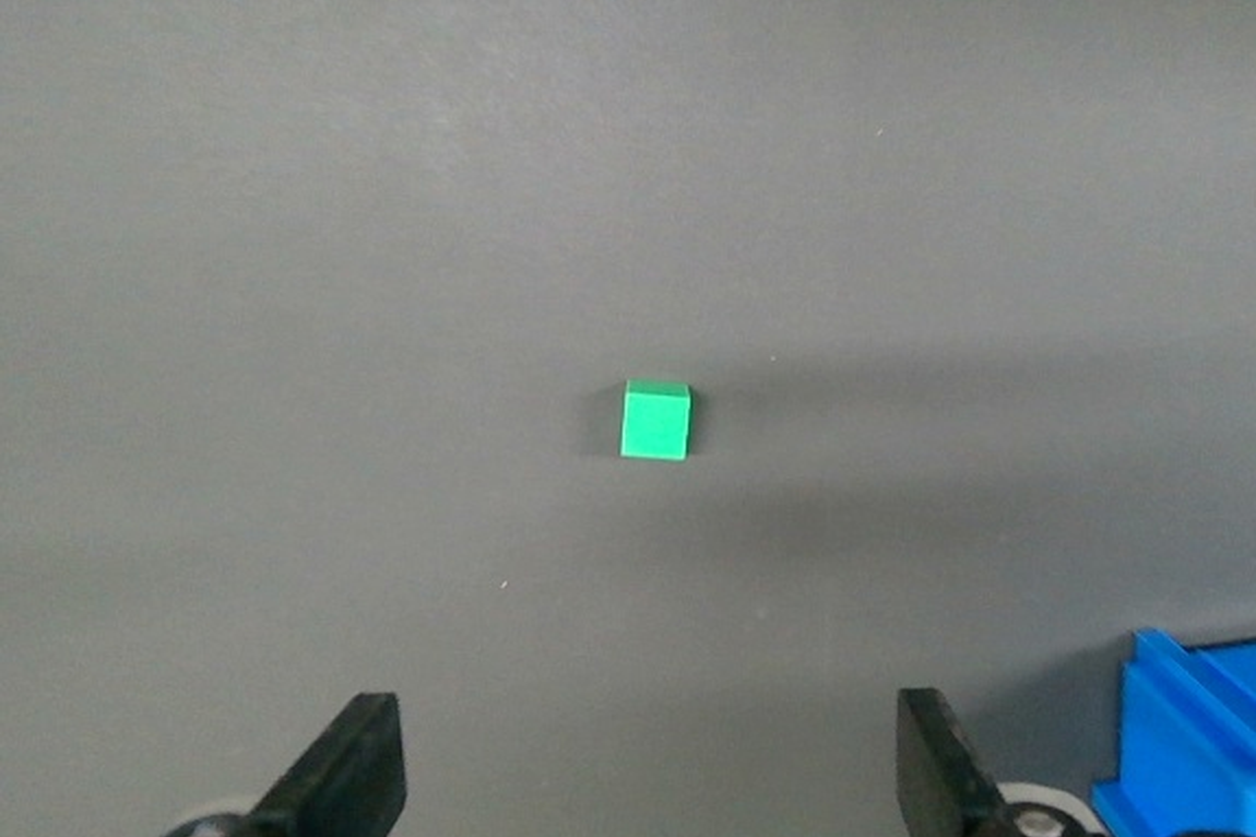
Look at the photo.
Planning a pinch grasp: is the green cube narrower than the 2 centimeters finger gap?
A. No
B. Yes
A.
